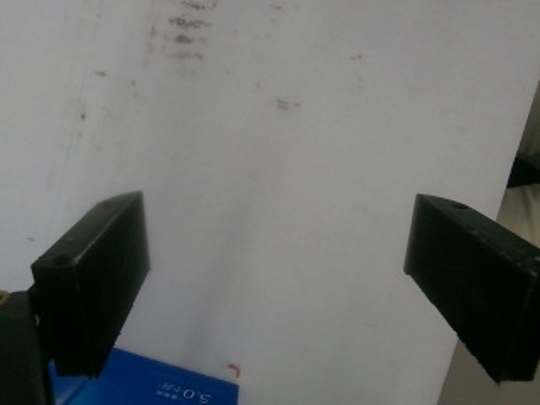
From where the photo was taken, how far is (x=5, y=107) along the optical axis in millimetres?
239

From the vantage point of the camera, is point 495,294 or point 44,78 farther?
point 44,78

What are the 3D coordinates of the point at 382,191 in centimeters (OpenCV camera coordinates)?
(7.6, -0.7, 25.6)

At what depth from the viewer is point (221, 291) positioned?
0.25 meters

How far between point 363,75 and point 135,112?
156 millimetres

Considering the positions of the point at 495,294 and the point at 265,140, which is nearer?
the point at 495,294

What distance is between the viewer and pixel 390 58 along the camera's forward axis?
25.2cm

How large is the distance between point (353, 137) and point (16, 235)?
0.803 feet

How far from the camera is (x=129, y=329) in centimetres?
25.1

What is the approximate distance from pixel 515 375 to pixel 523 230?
1.267ft

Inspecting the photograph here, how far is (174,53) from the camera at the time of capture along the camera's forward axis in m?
0.24

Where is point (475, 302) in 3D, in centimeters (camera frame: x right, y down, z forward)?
(4.4, 2.2, 8.2)

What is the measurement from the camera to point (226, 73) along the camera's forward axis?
0.807 ft

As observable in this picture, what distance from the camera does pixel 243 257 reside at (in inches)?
9.97

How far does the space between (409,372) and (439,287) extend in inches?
8.04

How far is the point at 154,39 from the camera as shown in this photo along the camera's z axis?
0.794ft

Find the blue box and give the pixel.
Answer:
(137, 394)
